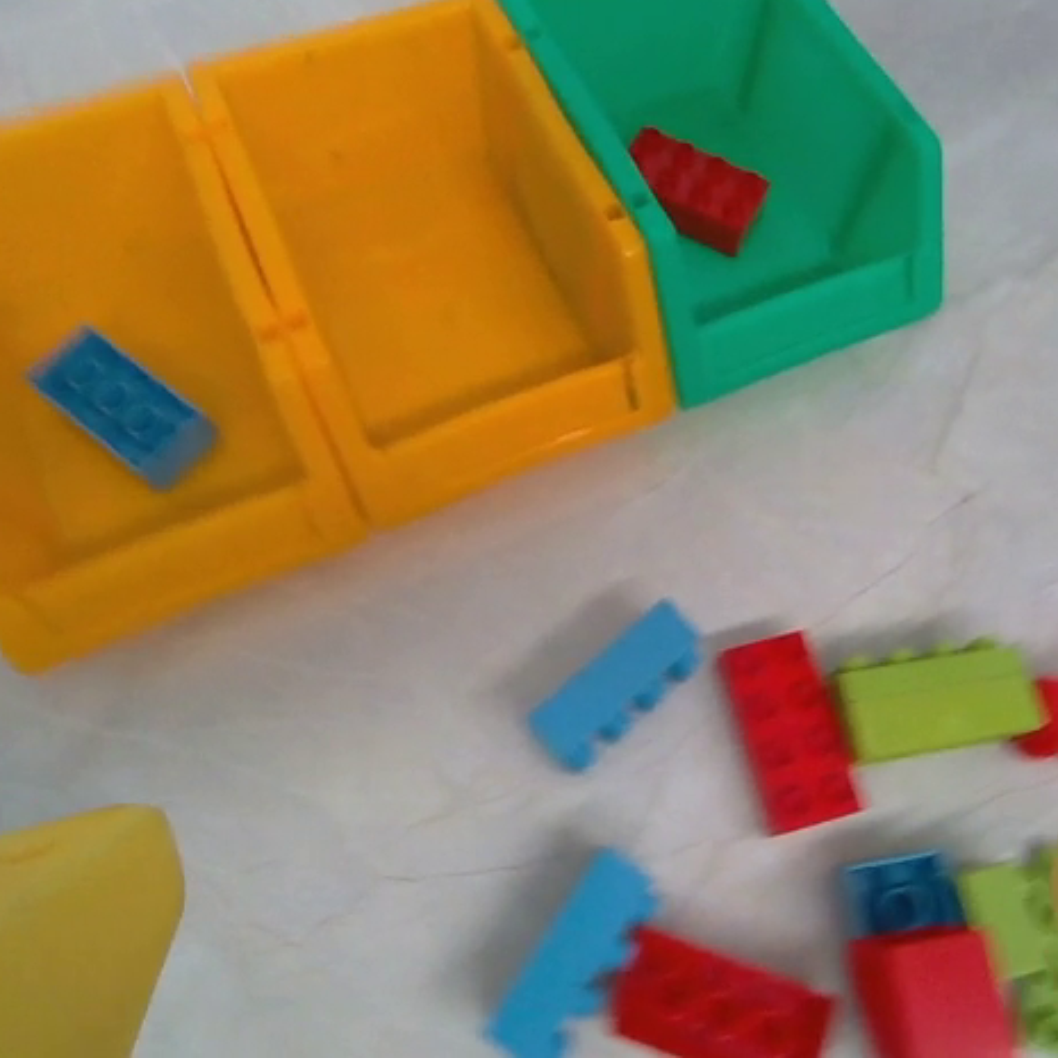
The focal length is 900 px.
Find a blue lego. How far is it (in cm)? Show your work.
Pixel: (124, 403)
Endpoints: (58, 351), (193, 462)
Apparent size = sqrt((193 - 58)^2 + (462 - 351)^2) = 175 px
Actual size: about 6.7 cm
Distance from the camera = focal length * actual size / apparent size = 900 * 6.7 / 175 = 34.5 cm
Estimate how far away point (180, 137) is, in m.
0.311
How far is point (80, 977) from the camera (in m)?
0.077
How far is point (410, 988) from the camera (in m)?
0.285
